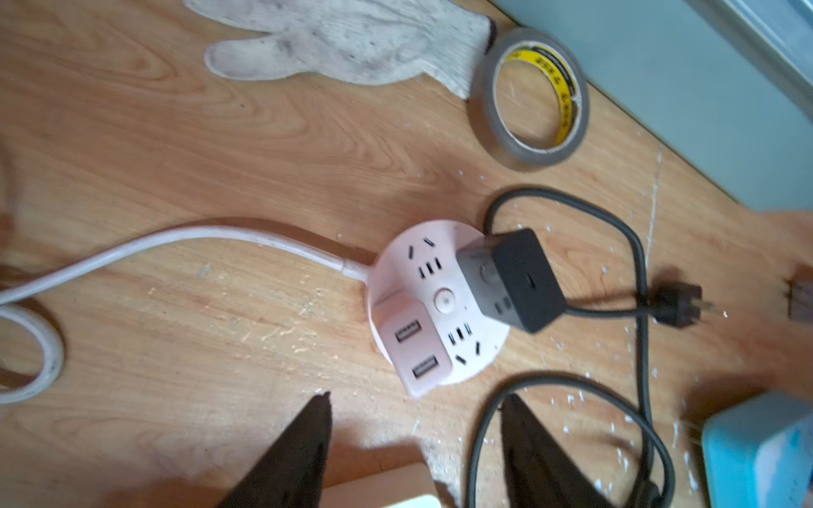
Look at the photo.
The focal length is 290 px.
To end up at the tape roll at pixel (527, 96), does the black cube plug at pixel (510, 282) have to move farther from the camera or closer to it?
farther
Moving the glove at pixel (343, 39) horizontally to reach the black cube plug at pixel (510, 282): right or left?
right
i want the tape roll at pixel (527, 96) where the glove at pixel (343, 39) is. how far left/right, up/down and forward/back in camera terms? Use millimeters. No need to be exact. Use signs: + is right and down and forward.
-144, -18, -40
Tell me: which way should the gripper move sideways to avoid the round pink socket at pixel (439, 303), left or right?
left
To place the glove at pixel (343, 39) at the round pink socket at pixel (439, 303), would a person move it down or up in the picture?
down
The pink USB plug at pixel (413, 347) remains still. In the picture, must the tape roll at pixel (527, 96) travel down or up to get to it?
down
